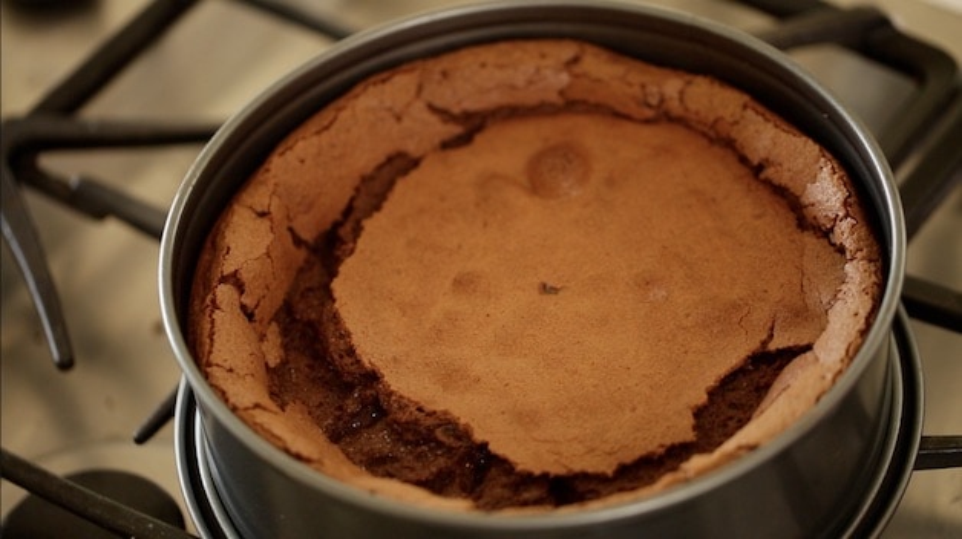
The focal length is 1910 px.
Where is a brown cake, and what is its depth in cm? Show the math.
Position in the image: (533, 279)
Edge pixels: (196, 303), (876, 254)
Size in the image = √((876 − 196)² + (303 − 254)²) = 682 px
True size ≈ 21.5 cm
Depth = focal length × true size ÷ size in the image = 1910 × 21.5 ÷ 682 = 60.2 cm
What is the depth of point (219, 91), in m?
0.797
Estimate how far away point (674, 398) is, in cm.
56.9
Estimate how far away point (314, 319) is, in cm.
61.0
